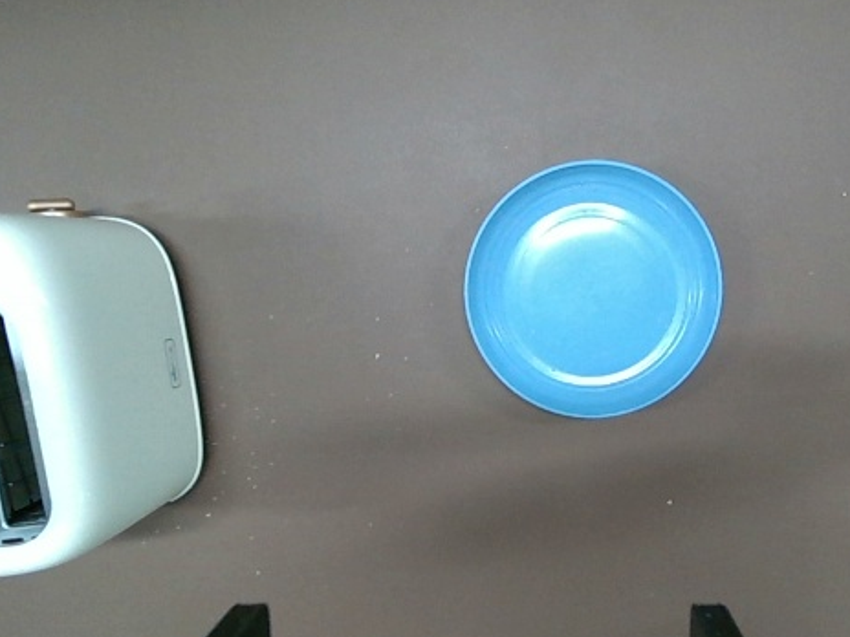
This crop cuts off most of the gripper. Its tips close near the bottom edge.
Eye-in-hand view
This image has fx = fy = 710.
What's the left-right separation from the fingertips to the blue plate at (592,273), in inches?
2.4 in to the right

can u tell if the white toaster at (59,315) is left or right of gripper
left

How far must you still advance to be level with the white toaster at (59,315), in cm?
26.1 cm

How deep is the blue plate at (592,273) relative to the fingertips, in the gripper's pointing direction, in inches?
16.0 in

